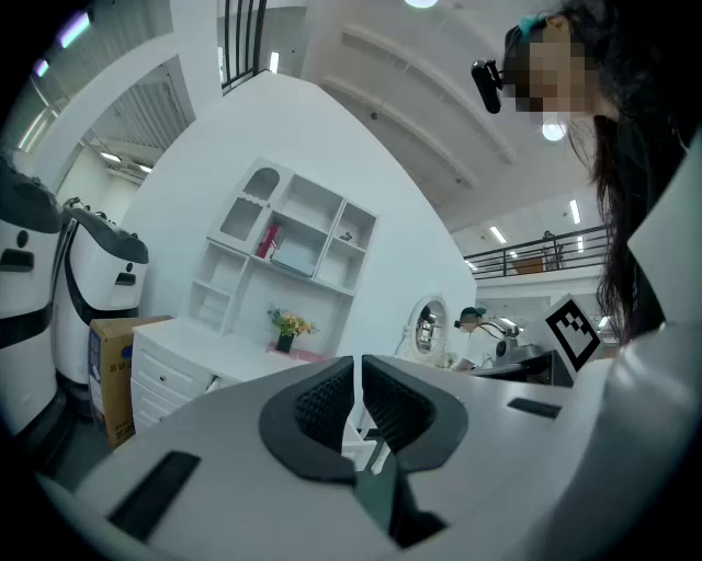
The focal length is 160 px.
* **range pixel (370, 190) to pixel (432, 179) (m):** 4.57
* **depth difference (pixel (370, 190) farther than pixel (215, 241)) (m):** 0.74
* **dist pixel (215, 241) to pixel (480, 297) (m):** 5.13
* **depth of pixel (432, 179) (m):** 4.61
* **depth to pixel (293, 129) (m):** 1.26
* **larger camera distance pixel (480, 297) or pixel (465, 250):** pixel (465, 250)
